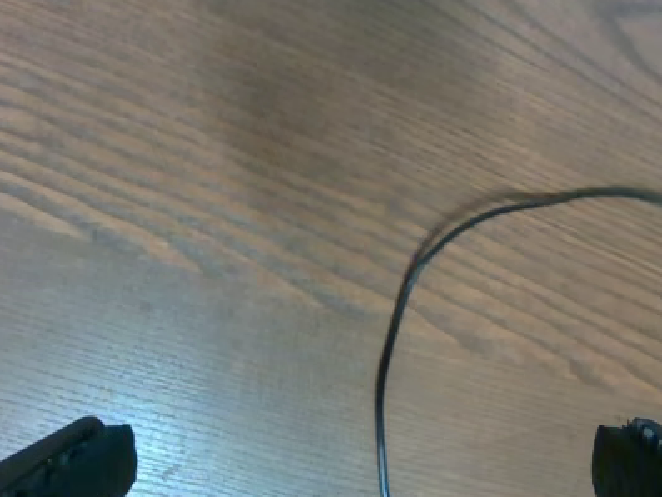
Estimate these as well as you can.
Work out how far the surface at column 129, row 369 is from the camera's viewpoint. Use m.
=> 0.298 meters
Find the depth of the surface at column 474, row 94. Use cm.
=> 34.2 centimeters
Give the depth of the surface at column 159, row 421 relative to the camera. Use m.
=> 0.299 meters
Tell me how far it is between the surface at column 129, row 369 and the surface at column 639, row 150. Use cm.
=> 35.6 centimeters
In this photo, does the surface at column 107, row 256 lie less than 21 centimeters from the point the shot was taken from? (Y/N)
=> N
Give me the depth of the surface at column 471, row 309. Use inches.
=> 13.2 inches
